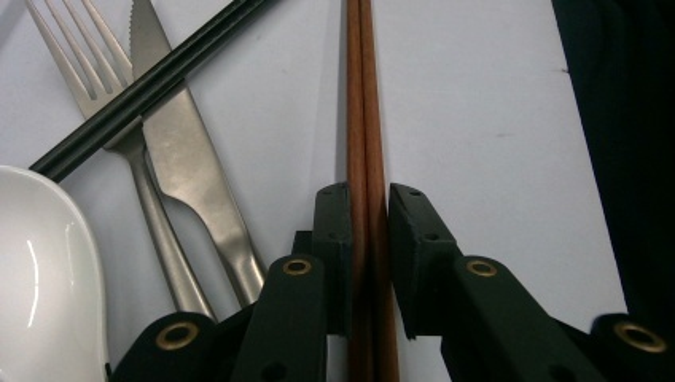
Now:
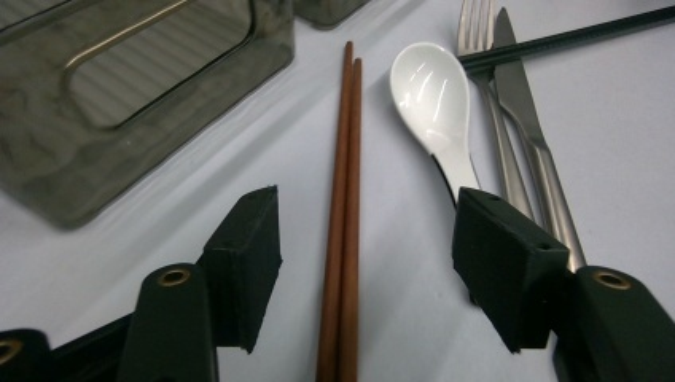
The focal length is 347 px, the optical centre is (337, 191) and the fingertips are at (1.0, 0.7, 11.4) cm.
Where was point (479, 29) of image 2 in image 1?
[99, 53]
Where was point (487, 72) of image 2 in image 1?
[136, 133]
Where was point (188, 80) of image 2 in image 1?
out of view
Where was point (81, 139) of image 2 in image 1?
out of view
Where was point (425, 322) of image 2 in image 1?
out of view
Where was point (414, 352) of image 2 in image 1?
out of view
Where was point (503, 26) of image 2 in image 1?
[145, 19]
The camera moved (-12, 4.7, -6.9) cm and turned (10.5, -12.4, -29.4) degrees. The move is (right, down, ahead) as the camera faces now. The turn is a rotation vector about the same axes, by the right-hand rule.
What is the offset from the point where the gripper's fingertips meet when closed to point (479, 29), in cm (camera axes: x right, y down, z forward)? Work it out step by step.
Same point in image 1: (99, 53)
Lens distortion: small
Corrected for the turn = (99, 53) rotated by (-10.5, 12.4, 29.4) degrees = (271, 64)
Disparity in x = 271 - 479 = -208 px
Pixels from centre = 271 - 337 = -66 px
Depth = (focal length * move right - pixels from centre * move ahead) / disparity = (347 * (-12) - (-66) * (-6.9)) / (-208) = (-4164 - 455.4) / (-208) = -4619.4 / (-208) = 22.2 cm
Right of the camera ~ 9.2 cm
Down from the camera ~ -10.5 cm
From the fingertips = (right, down, depth) - fingertips = (9.2, -10.5, 22.2) - (1.0, 0.7, 11.4) = (8.2, -11.2, 10.8) cm
If I closed now, would that point be between the fingertips? no
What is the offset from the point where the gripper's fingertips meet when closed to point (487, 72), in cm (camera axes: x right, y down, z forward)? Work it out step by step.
Same point in image 1: (136, 133)
Lens distortion: small
Corrected for the turn = (136, 133) rotated by (-10.5, 12.4, 29.4) degrees = (260, 134)
Disparity in x = 260 - 487 = -227 px
Pixels from centre = 260 - 337 = -77 px
Depth = (focal length * move right - pixels from centre * move ahead) / disparity = (347 * (-12) - (-77) * (-6.9)) / (-227) = (-4164 - 531.3) / (-227) = -4695.3 / (-227) = 20.7 cm
Right of the camera = (x - centre x) * depth / focal length = (487 - 337) * 20.7 / 347 = 8.9 cm
Down from the camera = (y - centre y) * depth / focal length = (72 - 191) * 20.7 / 347 = -7.1 cm
From the fingertips = (right, down, depth) - fingertips = (8.9, -7.1, 20.7) - (1.0, 0.7, 11.4) = (7.9, -7.8, 9.3) cm
If I closed now, would that point be between the fingertips? no
